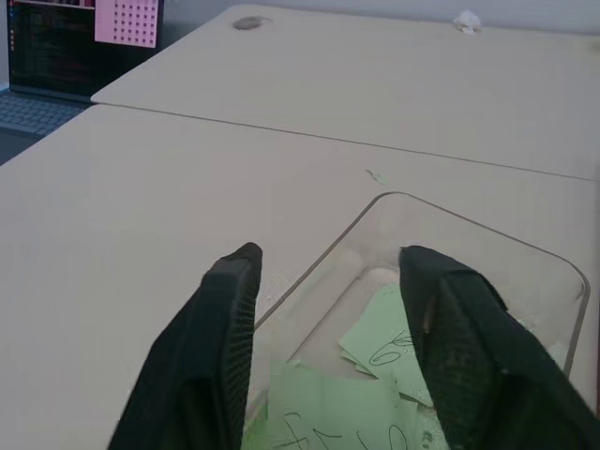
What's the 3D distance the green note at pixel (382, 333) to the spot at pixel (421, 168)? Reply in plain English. In the real scene, the green note at pixel (382, 333) and the spot at pixel (421, 168) are separated by 16.9 centimeters, point to point.
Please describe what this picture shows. Two dark gripper fingers are positioned over a clear container holding pale green paper notes with handwriting, on a light-coloured table with part of a laptop visible in the upper left.
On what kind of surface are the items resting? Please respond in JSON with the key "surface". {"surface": "light-coloured tabletop"}
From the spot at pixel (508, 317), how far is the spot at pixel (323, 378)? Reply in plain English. Measured in 3D, the distance from the spot at pixel (508, 317) to the spot at pixel (323, 378) is 12.8 centimeters.
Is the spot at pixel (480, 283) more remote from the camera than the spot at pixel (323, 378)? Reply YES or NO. NO
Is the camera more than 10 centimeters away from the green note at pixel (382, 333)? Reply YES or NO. YES
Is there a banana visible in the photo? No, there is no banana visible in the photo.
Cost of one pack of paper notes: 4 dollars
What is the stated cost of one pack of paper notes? 4 dollars
